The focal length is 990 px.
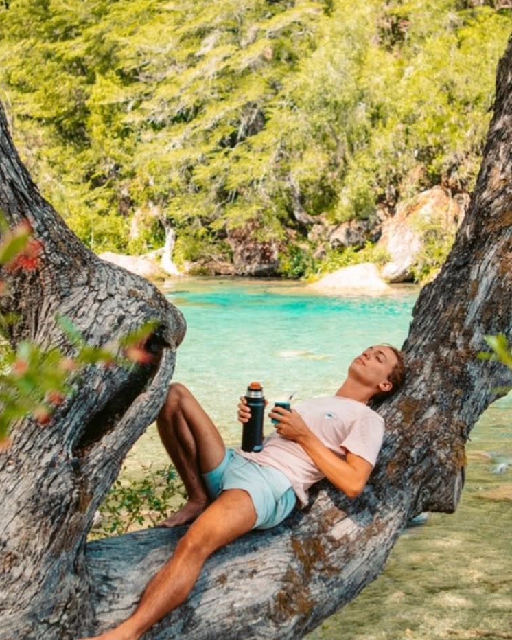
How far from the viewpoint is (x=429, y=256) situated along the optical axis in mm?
29012

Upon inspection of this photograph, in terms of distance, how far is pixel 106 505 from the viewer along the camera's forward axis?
582 centimetres

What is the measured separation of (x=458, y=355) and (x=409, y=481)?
0.61 metres

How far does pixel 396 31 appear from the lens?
35.6 metres

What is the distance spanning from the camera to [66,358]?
2293 millimetres

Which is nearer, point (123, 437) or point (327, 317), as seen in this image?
point (123, 437)

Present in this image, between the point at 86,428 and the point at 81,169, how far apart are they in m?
38.5

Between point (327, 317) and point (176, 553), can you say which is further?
point (327, 317)

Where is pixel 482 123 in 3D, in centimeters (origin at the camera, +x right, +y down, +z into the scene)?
(679, -585, 2987)

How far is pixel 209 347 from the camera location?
58.8 feet

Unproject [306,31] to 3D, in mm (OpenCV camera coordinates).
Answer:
(1783, -10127, 35402)

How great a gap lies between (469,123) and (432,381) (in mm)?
27283

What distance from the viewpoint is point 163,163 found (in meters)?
35.9

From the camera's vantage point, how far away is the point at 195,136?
36.5 meters

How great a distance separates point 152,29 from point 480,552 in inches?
1309

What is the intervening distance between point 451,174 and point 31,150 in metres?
17.5

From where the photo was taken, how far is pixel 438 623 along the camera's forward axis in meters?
6.17

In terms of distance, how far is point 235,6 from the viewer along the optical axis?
118 feet

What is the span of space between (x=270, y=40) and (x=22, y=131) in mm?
11372

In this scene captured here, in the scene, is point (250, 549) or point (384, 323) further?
point (384, 323)

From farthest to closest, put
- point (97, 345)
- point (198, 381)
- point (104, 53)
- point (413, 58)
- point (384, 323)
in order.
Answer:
point (104, 53)
point (413, 58)
point (384, 323)
point (198, 381)
point (97, 345)

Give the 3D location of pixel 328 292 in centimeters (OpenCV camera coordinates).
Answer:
(205, -78, 2808)

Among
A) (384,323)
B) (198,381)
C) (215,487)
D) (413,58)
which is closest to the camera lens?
(215,487)
